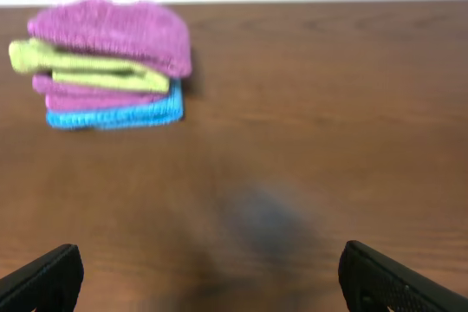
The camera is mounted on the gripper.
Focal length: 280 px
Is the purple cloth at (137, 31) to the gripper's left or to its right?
From what I can see, left.
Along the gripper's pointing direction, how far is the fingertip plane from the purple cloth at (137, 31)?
Still 0.271 meters.
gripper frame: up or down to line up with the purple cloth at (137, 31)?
Shift up.
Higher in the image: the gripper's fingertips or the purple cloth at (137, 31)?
In the image, the purple cloth at (137, 31) appears higher than the gripper's fingertips.
